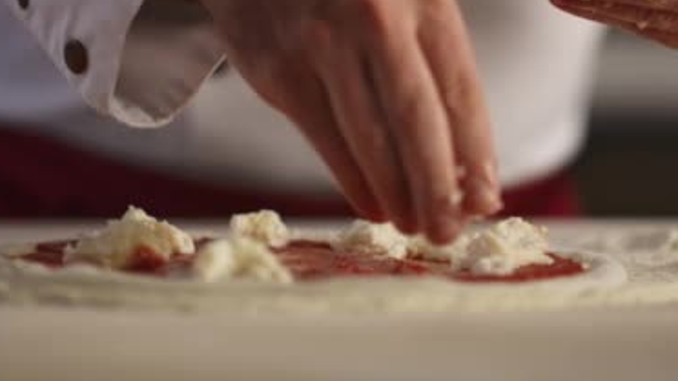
- How long is it, the red sauce? Use cm. Number only.
= 20.7
- How far off is the red apron at column 110, row 183 from the red sauce at column 319, row 261? Use cm. Number only.
= 33.5
- What is the length of the cheese crumb on dough at column 128, row 241 at its widest or tallest, whichever is longer? Use cm. Number only.
= 4.5
